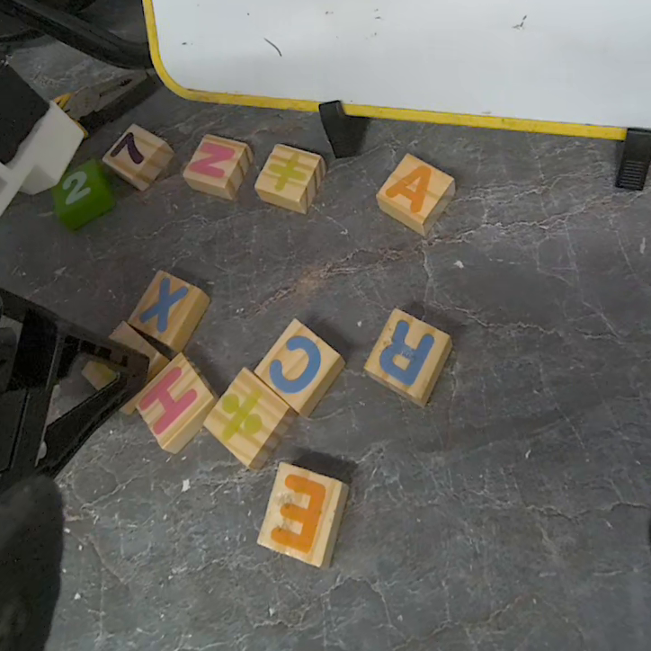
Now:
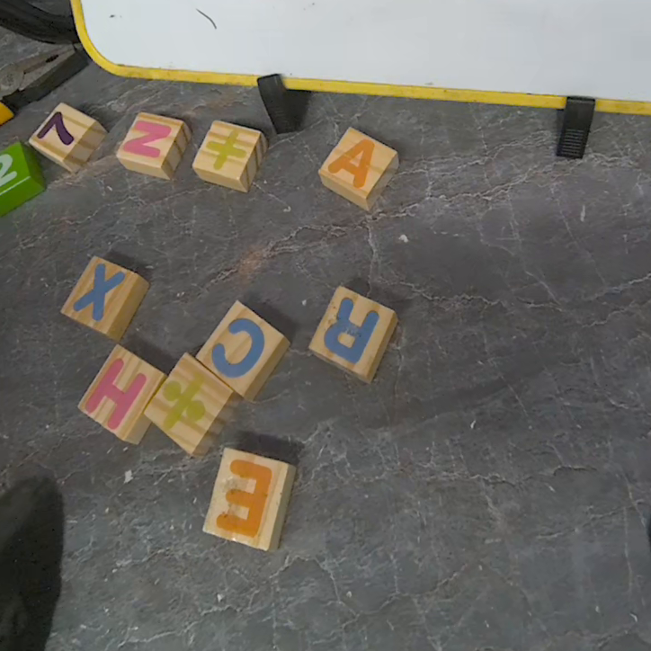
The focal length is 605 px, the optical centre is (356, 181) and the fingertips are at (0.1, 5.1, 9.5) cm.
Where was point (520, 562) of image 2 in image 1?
[575, 598]
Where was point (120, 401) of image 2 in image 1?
[171, 409]
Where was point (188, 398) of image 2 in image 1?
[246, 412]
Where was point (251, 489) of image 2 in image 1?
[304, 504]
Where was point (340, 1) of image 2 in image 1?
[402, 32]
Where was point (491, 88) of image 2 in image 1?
[549, 118]
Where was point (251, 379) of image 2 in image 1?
[306, 397]
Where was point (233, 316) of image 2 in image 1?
[290, 334]
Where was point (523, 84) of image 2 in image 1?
[582, 115]
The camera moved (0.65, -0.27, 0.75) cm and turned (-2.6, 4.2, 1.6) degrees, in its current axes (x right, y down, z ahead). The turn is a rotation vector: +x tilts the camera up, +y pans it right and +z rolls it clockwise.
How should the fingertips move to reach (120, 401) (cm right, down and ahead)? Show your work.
Match in image 1: (171, 409)
Lens distortion: small
Corrected for the turn = (171, 409) rotated by (2.6, -4.2, -1.6) degrees = (131, 389)
Disparity in y = 389 - 401 = -12 px
Pixels from centre = 389 - 181 = 208 px
Depth = (focal length * move down - pixels from centre * move ahead) / disparity = (605 * (-0.27) - 208 * 0.75) / (-12) = (-163.35 - 156) / (-12) = -319.35 / (-12) = 26.6 cm
Right of the camera ~ -10.4 cm
Down from the camera ~ 9.1 cm
From the fingertips = (right, down, depth) - fingertips = (-10.4, 9.1, 26.6) - (0.1, 5.1, 9.5) = (-10.5, 4.0, 17.1) cm
Would closing now pinch that exact spot? no
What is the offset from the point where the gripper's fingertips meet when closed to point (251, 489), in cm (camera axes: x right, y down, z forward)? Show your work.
Match in image 1: (304, 504)
Lens distortion: small
Corrected for the turn = (304, 504) rotated by (2.6, -4.2, -1.6) degrees = (269, 474)
Disparity in x = 269 - 251 = 18 px
Pixels from centre = 269 - 356 = -87 px
Depth = (focal length * move right - pixels from centre * move ahead) / disparity = (605 * 0.65 - (-87) * 0.75) / 18 = (393.25 - (-65.25)) / 18 = 458.5 / 18 = 25.5 cm
Right of the camera ~ -4.4 cm
Down from the camera ~ 12.1 cm
From the fingertips = (right, down, depth) - fingertips = (-4.4, 12.1, 25.5) - (0.1, 5.1, 9.5) = (-4.5, 7.0, 16.0) cm
Would closing now pinch that exact spot? no
